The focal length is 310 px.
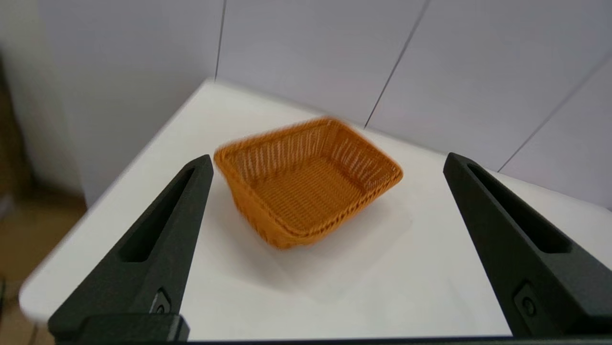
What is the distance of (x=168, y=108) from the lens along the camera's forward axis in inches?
33.66

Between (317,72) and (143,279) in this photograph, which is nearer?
(143,279)

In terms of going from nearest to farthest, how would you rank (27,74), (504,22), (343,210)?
(343,210)
(504,22)
(27,74)

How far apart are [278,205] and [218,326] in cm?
21.0

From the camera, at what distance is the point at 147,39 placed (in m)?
0.736

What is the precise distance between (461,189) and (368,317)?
37.0cm

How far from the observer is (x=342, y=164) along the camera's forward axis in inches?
24.81

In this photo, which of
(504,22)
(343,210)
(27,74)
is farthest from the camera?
(27,74)

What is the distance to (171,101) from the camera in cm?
84.3

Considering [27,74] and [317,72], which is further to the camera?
[27,74]

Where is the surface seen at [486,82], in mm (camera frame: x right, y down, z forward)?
(414, -222, 723)

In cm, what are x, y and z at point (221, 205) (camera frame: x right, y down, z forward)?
(-13.9, 4.4, 47.9)

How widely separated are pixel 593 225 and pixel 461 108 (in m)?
0.533

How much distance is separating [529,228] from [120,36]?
2.945 ft

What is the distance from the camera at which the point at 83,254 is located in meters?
0.359

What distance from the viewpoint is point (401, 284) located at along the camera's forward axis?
490mm

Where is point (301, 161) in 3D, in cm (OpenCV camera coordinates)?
(-1.7, -3.0, 61.2)

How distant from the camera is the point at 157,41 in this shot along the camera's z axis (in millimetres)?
741

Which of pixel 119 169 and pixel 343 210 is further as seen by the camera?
pixel 119 169

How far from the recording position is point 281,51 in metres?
0.720

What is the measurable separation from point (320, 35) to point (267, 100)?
19.3 cm

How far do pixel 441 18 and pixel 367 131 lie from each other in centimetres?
29.8

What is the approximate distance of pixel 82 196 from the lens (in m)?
1.242
